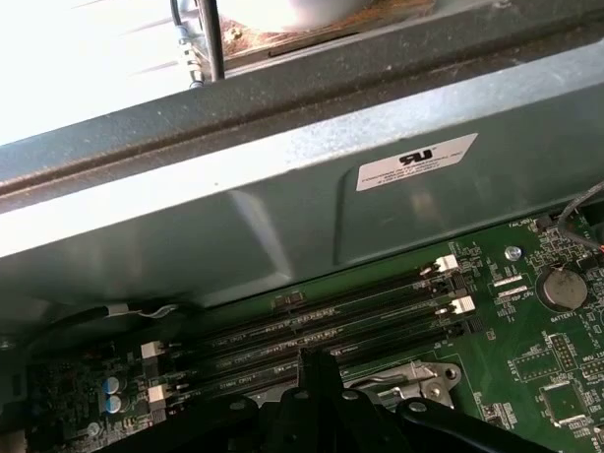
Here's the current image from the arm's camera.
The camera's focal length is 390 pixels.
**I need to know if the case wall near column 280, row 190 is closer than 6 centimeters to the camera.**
no

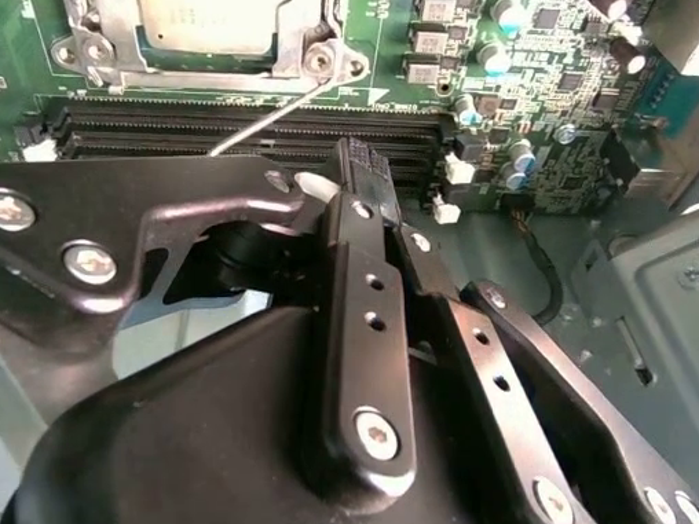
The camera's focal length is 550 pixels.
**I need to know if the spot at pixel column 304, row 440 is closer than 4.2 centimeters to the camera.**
no

